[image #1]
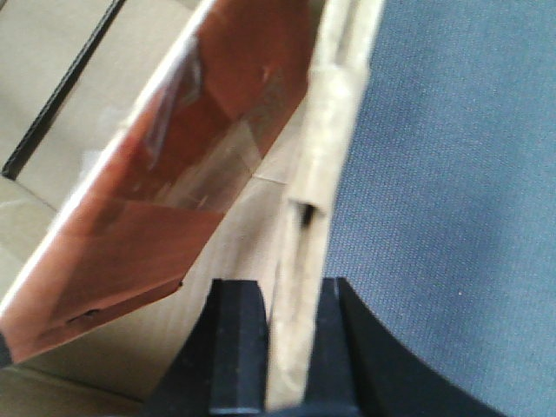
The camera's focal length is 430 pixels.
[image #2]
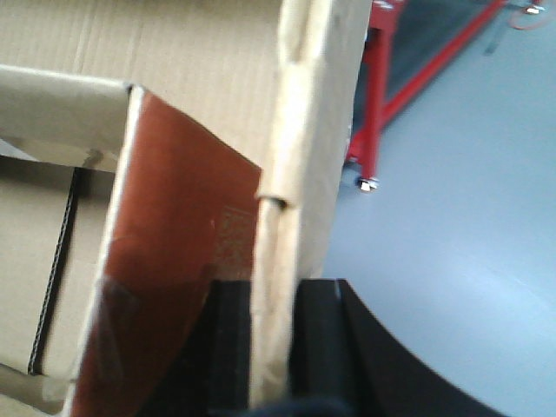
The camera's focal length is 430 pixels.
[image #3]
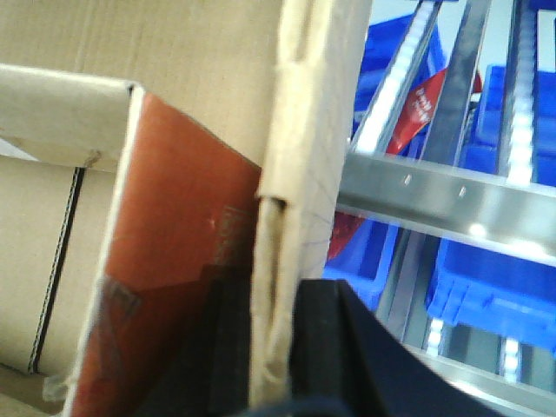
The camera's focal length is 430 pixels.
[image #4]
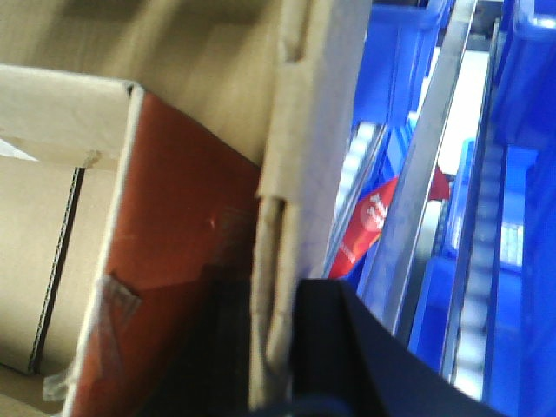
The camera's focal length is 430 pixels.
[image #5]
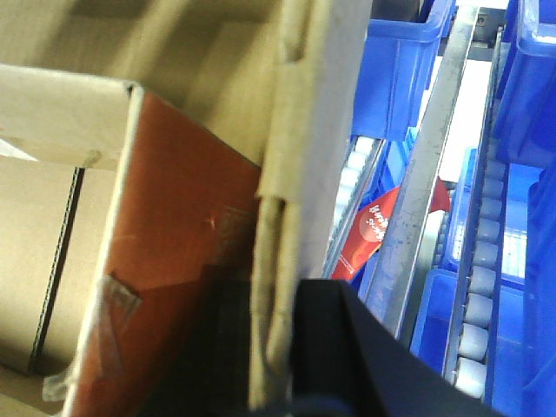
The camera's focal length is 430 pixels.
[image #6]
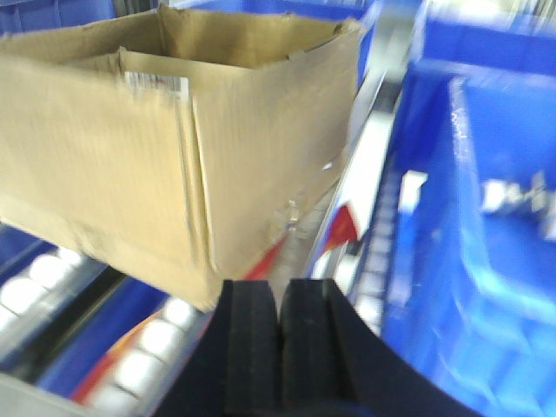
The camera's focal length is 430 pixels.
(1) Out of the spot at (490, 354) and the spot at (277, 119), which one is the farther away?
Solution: the spot at (277, 119)
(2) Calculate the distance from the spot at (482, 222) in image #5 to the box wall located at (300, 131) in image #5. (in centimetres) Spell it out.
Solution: fifty-one centimetres
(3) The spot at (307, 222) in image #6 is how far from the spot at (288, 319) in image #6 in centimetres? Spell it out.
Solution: forty-one centimetres
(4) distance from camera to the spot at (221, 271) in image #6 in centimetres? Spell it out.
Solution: thirty-eight centimetres
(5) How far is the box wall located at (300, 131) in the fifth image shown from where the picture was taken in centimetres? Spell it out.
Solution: eight centimetres
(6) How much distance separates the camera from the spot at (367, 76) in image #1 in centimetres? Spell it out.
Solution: twenty-eight centimetres
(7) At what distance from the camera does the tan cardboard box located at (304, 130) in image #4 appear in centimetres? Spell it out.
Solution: eight centimetres
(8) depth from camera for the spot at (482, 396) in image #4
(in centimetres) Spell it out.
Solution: thirty-eight centimetres
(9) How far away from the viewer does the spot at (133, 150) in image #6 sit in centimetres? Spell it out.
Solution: thirty-one centimetres
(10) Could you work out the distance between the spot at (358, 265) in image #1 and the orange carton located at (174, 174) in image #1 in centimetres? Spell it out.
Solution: sixteen centimetres
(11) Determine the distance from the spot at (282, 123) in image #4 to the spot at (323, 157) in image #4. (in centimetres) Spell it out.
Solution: four centimetres
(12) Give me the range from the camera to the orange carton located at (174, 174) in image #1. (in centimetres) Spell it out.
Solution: thirteen centimetres
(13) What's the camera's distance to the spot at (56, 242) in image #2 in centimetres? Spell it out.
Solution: twenty-eight centimetres
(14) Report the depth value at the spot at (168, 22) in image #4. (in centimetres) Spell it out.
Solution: thirty-one centimetres
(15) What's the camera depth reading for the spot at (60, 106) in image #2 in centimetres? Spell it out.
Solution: fifteen centimetres
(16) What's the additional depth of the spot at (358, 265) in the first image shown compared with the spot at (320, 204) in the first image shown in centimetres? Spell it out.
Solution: eighteen centimetres
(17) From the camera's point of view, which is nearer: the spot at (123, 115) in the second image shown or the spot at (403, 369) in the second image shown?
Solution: the spot at (403, 369) in the second image shown
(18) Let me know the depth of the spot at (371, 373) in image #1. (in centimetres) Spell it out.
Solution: seven centimetres
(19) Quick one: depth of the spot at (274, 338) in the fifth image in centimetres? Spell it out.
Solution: eight centimetres
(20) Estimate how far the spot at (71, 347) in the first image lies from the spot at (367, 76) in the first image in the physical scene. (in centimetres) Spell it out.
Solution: twenty-five centimetres
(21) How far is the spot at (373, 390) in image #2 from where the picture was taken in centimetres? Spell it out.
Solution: seven centimetres
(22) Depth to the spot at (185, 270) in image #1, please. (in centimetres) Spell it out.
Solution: twenty-four centimetres
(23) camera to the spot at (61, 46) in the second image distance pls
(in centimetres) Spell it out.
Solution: twenty-nine centimetres
